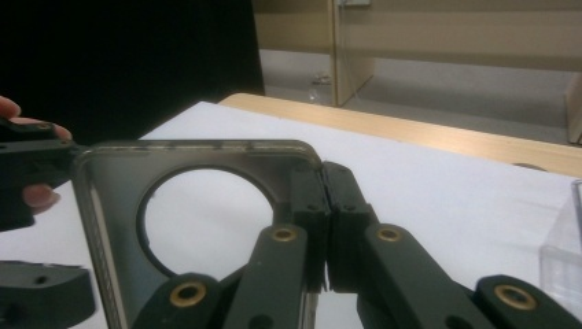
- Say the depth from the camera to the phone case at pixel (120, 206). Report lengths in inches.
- It's about 5.2 inches away.
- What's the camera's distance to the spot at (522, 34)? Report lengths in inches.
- Approximately 49.2 inches.
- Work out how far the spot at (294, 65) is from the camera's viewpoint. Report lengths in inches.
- I'd say 102.8 inches.
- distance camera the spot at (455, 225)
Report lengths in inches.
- Its depth is about 11.2 inches.
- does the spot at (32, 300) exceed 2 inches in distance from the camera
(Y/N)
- Y
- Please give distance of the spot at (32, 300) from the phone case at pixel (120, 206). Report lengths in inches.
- ~2.3 inches
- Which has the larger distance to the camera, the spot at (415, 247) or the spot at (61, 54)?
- The farther one is the spot at (61, 54).
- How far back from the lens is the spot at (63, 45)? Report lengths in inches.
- Estimated at 34.0 inches.
